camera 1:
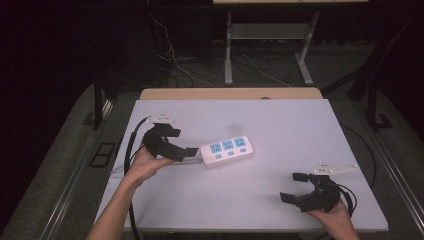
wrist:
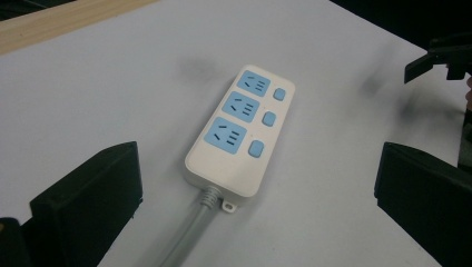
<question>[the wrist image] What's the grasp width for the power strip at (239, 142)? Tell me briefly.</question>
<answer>Somewhere near 7.0 centimetres.</answer>
